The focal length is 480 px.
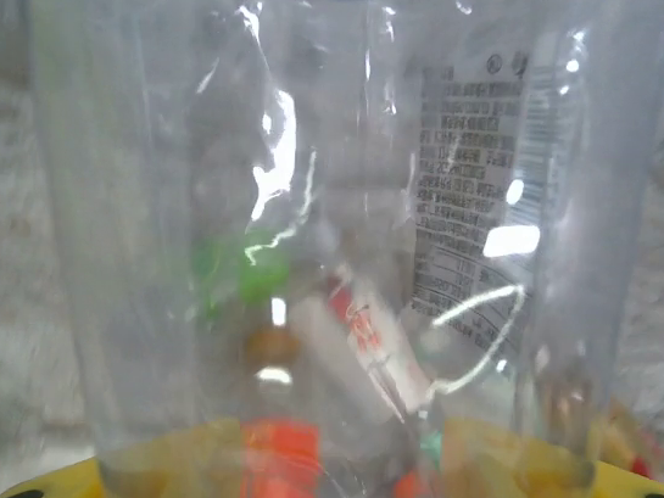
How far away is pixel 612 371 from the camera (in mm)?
492

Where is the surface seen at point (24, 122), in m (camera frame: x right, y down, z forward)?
(-0.260, -0.107, 0.405)

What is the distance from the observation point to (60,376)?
1.037 ft

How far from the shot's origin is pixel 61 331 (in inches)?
13.03

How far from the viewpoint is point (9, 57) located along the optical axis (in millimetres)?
433

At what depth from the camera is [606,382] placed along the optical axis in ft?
1.567

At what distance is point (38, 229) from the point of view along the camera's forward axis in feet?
1.189

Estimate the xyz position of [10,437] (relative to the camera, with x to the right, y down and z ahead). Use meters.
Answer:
(-0.200, 0.117, 0.290)

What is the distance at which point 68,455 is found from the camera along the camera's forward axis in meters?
0.295

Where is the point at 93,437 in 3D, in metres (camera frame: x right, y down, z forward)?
(-0.155, 0.123, 0.304)

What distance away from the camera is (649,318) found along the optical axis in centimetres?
55.8

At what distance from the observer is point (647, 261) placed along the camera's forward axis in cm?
61.3

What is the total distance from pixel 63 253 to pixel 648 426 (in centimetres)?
56.4
